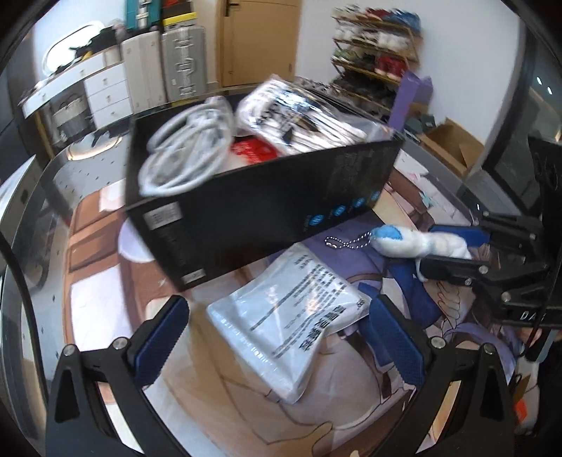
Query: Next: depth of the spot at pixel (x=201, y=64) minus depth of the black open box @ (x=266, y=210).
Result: Around 42.8 inches, I think.
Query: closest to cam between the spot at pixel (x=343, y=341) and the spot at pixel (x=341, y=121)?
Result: The spot at pixel (x=343, y=341) sits closer.
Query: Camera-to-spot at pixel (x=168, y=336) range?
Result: Its depth is about 3.1 inches.
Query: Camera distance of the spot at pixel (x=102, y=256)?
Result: Its depth is about 5.3 inches.
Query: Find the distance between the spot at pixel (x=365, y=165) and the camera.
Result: 5.2 inches.
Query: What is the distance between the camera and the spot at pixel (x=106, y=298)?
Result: 4.5 inches or so.
